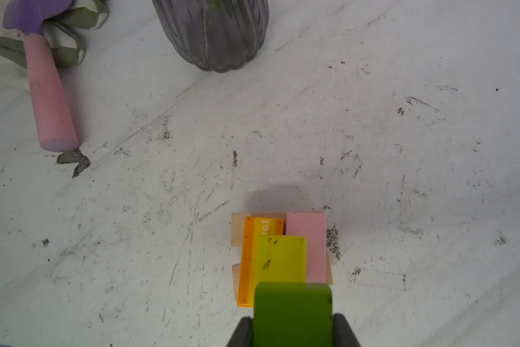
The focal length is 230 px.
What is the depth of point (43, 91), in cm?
20.3
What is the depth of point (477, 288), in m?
0.203
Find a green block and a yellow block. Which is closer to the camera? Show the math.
Green block: pixel (292, 308), depth ≈ 8.7 cm
Yellow block: pixel (281, 252), depth ≈ 13.5 cm
Comparison: 8.7 < 13.5
Closer to the camera: green block
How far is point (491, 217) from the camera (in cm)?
21.5
